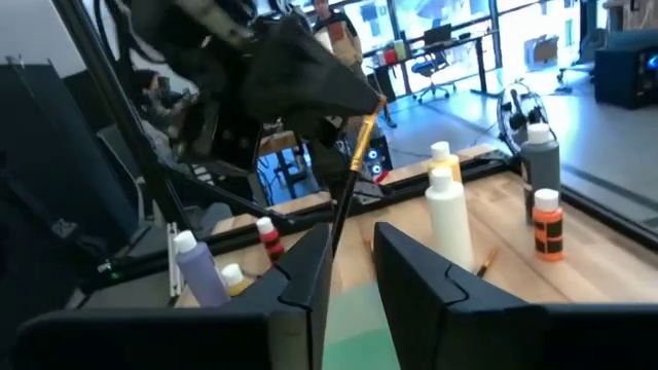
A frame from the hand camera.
Out of pixel column 405, row 107 and pixel column 44, row 123, which is closer in? Reply in plain English.
Pretty sure it's pixel column 44, row 123.
Can you tell how far pixel column 543, row 66 is from the camera in m? Reply in plain English.
It's 4.40 meters away.
From the camera's viewpoint, is pixel column 326, row 202 closer in than pixel column 38, row 143?
Yes
How long would a straight line from pixel column 38, row 143 to pixel column 638, row 62 be in m? Reply in plain English.
Roughly 4.71 meters.
Where along the depth axis is pixel column 106, row 269, counting from the camera in m? Reply in plain English.
0.78 meters or so.
Report the depth value at pixel column 638, row 62. In m, please. Reply in plain English.
Approximately 2.65 meters.
Between pixel column 106, row 269 and pixel column 405, row 107, how far is it in m? Reply in plain English.
Looks like 4.66 meters.
Can you measure pixel column 326, row 202 to pixel column 44, row 123 in m? Reply in plain English.
Estimated: 2.88 meters.
